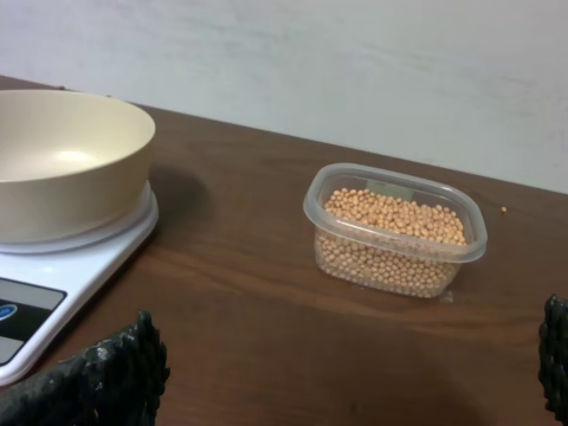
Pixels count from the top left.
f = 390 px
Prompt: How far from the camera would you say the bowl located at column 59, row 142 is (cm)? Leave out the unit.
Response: 35.5

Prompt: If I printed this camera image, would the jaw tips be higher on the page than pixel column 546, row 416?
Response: yes

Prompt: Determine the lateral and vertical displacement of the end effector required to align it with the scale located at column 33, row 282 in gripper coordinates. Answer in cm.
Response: 21.6 left, 8.4 down

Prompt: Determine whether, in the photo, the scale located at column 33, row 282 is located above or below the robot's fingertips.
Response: above

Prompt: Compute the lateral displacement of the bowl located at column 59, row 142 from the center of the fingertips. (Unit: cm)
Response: 26.5 left

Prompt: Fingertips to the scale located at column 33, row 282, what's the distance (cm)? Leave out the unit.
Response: 27.5

